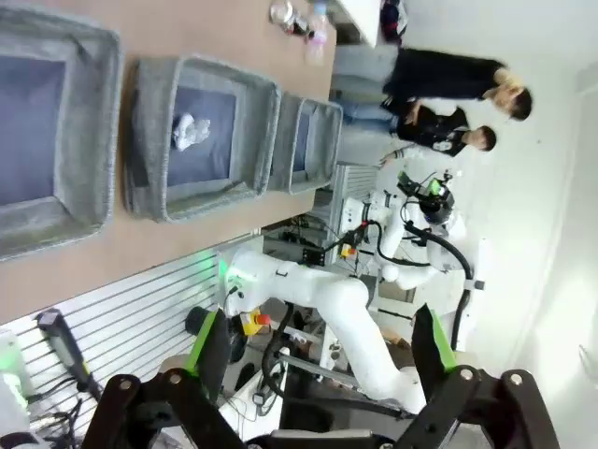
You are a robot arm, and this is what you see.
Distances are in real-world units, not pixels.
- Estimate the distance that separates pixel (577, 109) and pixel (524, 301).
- 6.8 feet
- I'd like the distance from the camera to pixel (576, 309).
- 6.7 feet
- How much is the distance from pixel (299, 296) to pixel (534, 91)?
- 10.6 feet
